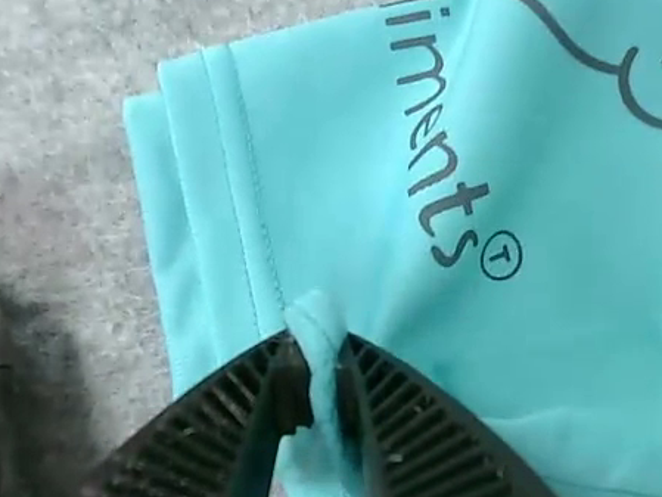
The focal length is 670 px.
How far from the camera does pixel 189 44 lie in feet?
0.584

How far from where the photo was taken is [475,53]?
15.0 centimetres

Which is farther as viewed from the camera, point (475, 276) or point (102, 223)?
point (102, 223)

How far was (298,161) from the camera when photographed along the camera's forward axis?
0.155 m

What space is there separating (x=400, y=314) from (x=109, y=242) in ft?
0.244

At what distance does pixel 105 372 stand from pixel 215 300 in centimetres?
3.4

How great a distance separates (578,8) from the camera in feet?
0.482

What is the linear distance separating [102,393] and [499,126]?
0.109 m

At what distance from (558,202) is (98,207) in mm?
110

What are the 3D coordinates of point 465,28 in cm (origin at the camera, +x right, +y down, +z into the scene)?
(3.2, -5.3, 15.9)

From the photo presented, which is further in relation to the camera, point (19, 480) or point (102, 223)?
point (102, 223)

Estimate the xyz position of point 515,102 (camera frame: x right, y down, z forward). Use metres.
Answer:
(0.040, -0.032, 0.146)

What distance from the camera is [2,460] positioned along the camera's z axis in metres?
0.134

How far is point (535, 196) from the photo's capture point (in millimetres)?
148

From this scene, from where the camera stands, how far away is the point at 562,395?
0.472 ft

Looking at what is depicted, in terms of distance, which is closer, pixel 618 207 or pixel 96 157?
pixel 618 207

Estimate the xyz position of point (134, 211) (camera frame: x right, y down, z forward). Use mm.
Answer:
(-49, -9, 169)

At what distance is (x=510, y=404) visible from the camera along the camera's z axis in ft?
0.473

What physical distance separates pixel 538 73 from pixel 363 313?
66 mm

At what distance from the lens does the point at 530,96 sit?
0.147m

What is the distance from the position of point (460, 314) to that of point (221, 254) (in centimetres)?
5.5
